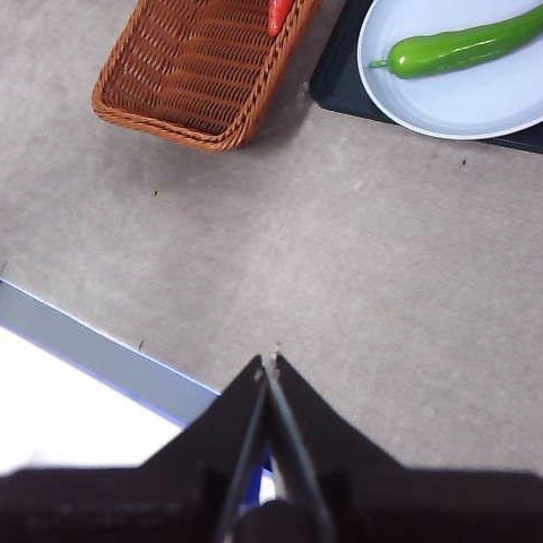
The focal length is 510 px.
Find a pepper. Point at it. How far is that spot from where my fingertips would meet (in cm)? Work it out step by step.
Where the fingertips would meet: at (272, 392), depth: about 12.3 cm
Pepper: at (472, 45), depth: about 40.5 cm
Forward = object depth - fingertip depth = 40.5 - 12.3 = 28.2 cm
Right of the fingertips: about 16.0 cm
Down from the fingertips: about -20.7 cm
Straight-line distance = sqrt(forward^2 + right^2 + down^2) = sqrt(28.2^2 + 16.0^2 + (-20.7)^2) = 38.5 cm
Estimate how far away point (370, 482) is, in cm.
5.6
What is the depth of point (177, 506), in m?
0.053
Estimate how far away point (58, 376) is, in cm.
53.2
